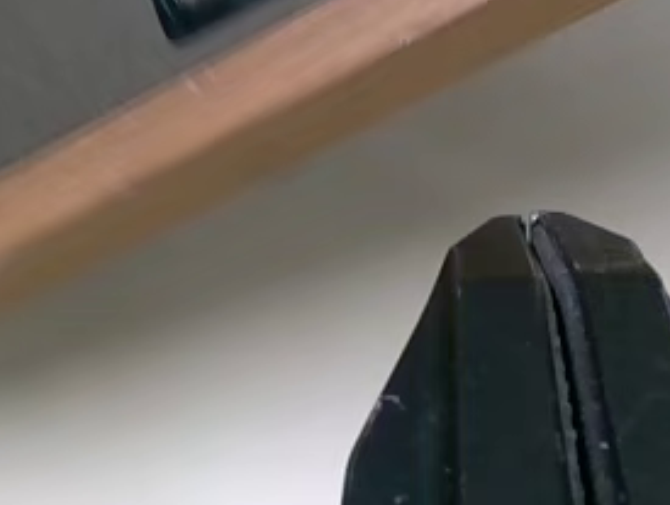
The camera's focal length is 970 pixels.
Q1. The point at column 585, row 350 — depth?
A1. The depth is 69 millimeters.

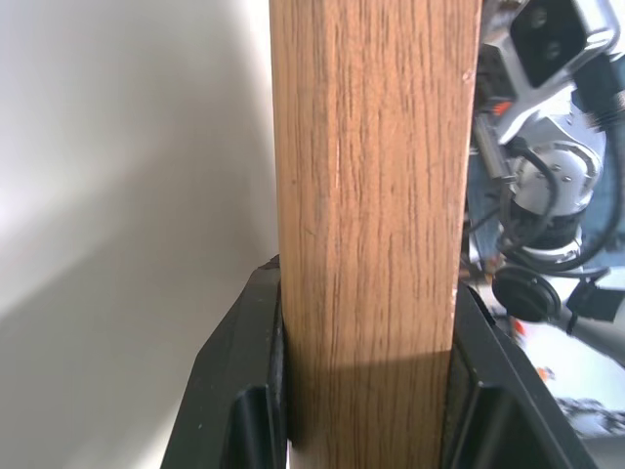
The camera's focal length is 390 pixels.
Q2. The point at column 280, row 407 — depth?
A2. The depth is 61 millimeters.

